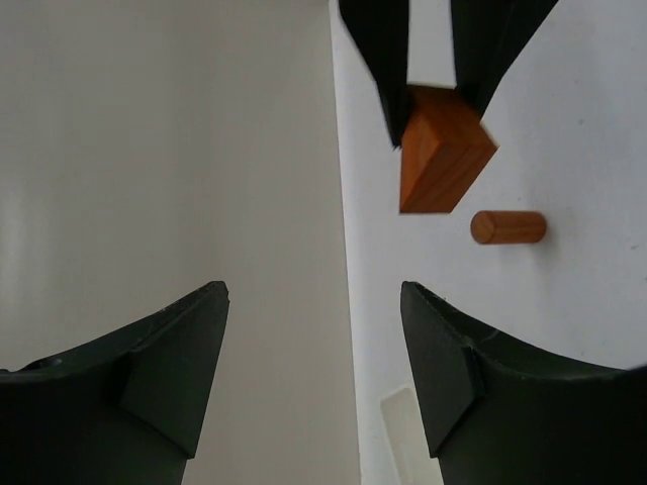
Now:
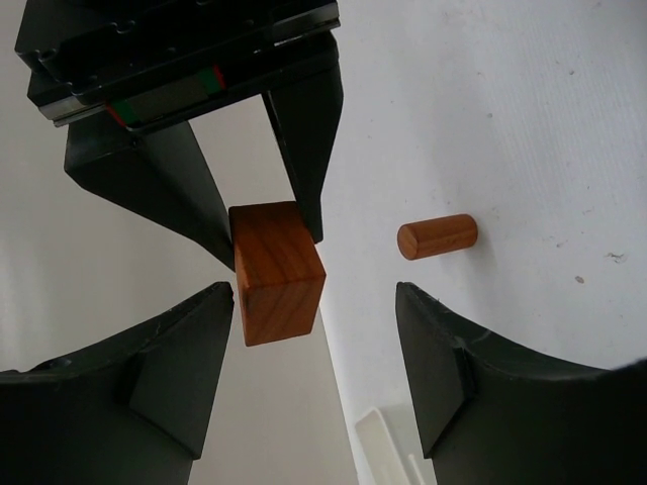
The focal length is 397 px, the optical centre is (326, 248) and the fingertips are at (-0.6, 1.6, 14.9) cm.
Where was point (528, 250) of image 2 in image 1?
[598, 249]
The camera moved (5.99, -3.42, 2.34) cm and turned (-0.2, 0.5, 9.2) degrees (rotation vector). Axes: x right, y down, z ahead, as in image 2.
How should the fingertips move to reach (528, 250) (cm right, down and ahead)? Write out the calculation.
Match in image 1: (598, 249)
Lens distortion: small
Corrected for the turn = (598, 249) rotated by (0.2, -0.5, -9.2) degrees = (590, 205)
Disparity in x = 590 - 528 = 62 px
Pixels from centre = 590 - 326 = 264 px
Depth = (focal length * move right - pixels from centre * move ahead) / disparity = (397 * 5.99 - 264 * 2.34) / 62 = (2378.03 - 617.76) / 62 = 1760.27 / 62 = 28.4 cm
Right of the camera ≈ 14.6 cm
Down from the camera ≈ 0.1 cm
From the fingertips = (right, down, depth) - fingertips = (14.6, 0.1, 28.4) - (-0.6, 1.6, 14.9) = (15.2, -1.5, 13.5) cm
If I closed now, would that point be between the fingertips? no
